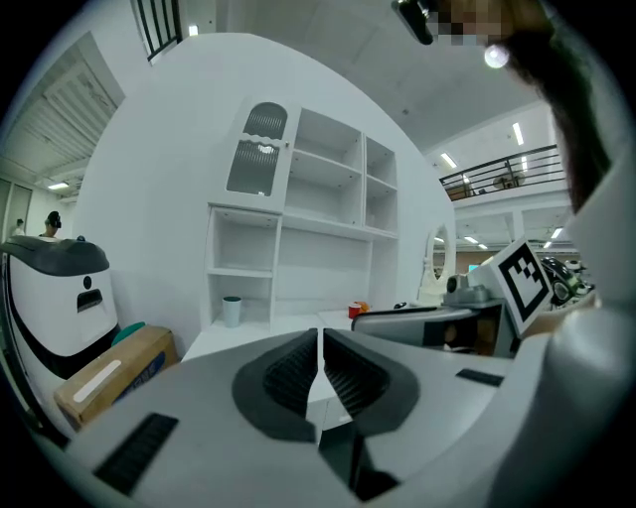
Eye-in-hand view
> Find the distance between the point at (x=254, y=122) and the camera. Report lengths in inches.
around 20.5in
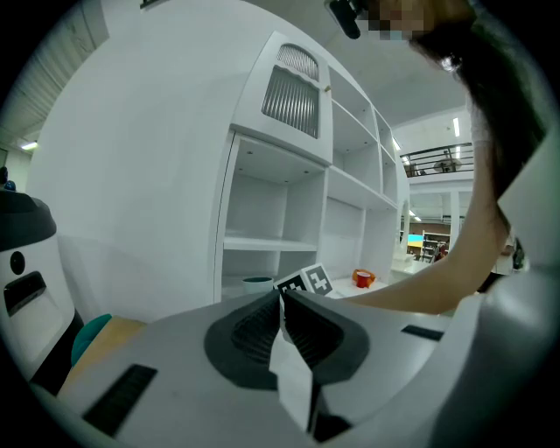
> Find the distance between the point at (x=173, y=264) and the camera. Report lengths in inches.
around 11.6in
